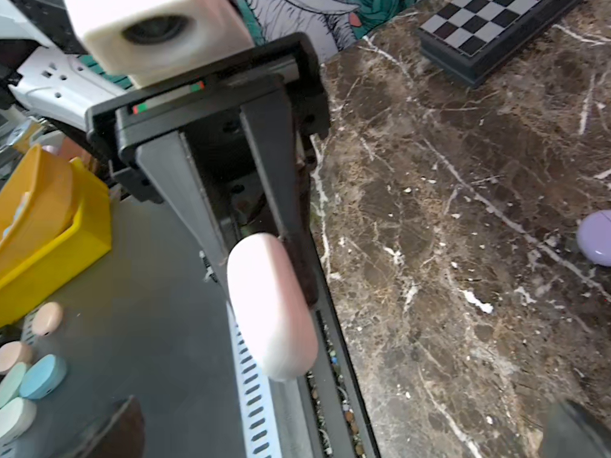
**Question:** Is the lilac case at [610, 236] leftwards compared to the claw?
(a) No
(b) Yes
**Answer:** a

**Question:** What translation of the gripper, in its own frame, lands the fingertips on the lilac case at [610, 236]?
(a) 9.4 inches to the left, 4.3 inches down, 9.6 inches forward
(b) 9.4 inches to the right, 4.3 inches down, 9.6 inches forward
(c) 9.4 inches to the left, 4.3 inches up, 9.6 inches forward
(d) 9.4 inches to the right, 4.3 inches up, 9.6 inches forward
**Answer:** b

